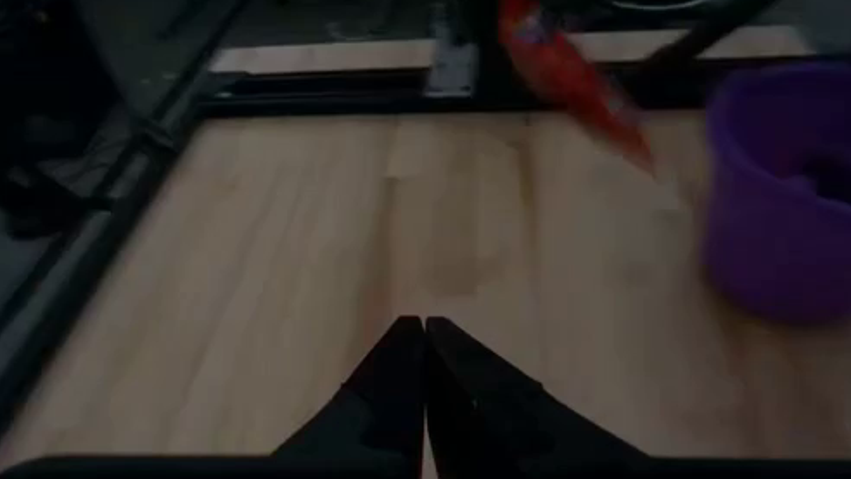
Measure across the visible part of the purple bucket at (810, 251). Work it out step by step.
Physical span ≈ 17.7 cm
Edges: (815, 66), (815, 322)
Span in the image = 322 - 66 = 256 px
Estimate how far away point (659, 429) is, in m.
0.357
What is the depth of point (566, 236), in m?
0.485
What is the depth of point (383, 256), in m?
0.495
